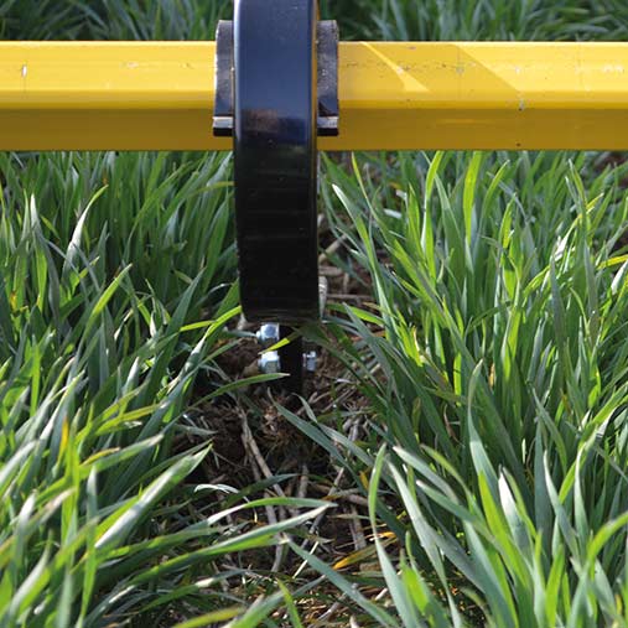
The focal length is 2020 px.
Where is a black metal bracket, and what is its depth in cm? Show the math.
Position in the image: (322, 79)
Edges: (217, 82), (337, 78)
Size in the image = √((337 - 217)² + (82 - 78)²) = 120 px
Real size ≈ 6.5 cm
Depth = focal length × real size / size in the image = 2020 × 6.5 / 120 = 109.4 cm
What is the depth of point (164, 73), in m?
1.10
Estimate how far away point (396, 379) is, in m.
1.34
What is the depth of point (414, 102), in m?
1.11
